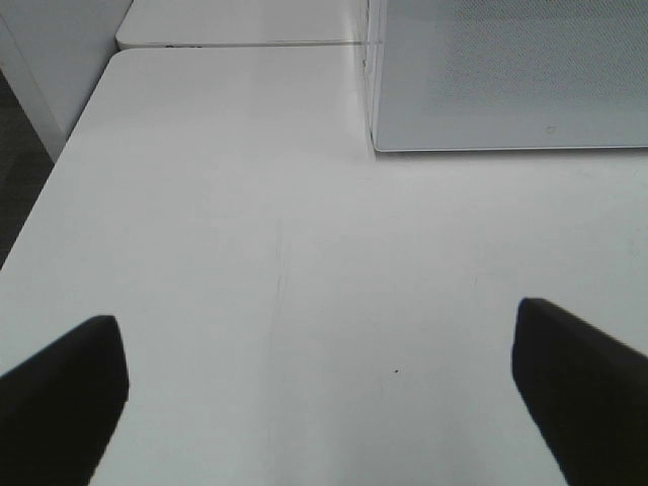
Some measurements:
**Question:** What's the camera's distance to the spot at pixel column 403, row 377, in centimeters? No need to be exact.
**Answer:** It's roughly 35 cm from the lens.

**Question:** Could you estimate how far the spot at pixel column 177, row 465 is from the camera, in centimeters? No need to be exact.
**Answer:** It's 32 cm away.

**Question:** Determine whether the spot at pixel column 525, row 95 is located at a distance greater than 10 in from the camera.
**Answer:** Yes

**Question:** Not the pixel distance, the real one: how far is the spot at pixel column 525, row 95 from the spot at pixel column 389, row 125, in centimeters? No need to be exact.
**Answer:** About 12 cm.

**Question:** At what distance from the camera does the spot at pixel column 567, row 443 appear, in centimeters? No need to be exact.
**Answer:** It's roughly 10 cm from the lens.

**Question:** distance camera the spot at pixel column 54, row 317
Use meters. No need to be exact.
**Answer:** Looks like 0.40 m.

